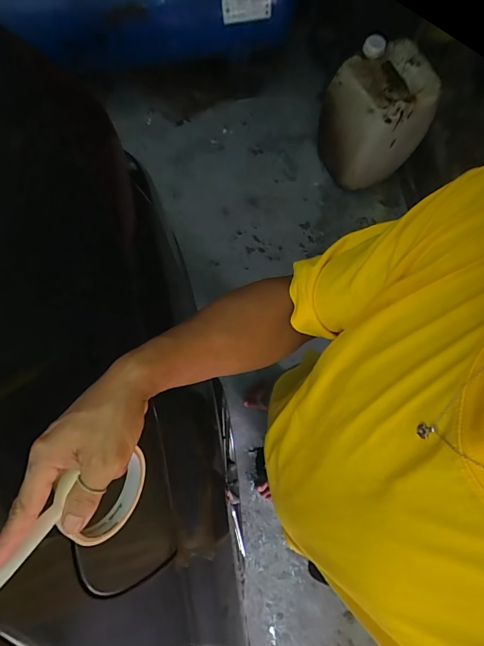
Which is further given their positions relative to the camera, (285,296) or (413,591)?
(285,296)

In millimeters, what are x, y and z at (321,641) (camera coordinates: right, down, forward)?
(259, 1030, 1224)

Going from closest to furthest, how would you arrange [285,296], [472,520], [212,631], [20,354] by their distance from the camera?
[472,520]
[285,296]
[20,354]
[212,631]

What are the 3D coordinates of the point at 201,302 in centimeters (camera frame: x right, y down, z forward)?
(-15.7, -8.0, 145.4)

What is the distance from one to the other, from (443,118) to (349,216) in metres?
0.480

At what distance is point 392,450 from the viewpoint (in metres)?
0.263

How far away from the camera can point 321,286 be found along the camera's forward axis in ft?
1.208

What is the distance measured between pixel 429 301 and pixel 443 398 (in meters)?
0.067

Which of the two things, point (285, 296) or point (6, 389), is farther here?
point (6, 389)

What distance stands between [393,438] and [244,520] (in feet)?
3.903

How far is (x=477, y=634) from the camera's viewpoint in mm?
206

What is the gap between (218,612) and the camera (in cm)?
121.5

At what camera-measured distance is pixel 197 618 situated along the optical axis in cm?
118.9

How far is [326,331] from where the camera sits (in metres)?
0.402

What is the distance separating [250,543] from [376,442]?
1.201 meters

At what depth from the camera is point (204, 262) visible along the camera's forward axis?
1.547 m

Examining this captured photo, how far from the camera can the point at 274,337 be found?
1.321 ft

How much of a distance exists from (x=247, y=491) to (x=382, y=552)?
1134mm

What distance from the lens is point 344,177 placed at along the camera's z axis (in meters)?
1.611

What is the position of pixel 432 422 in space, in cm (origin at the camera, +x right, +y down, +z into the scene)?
(11.8, 6.2, 23.5)

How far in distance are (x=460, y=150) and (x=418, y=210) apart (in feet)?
5.424

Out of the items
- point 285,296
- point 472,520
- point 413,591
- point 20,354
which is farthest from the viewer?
point 20,354

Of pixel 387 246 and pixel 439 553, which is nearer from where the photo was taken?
pixel 439 553
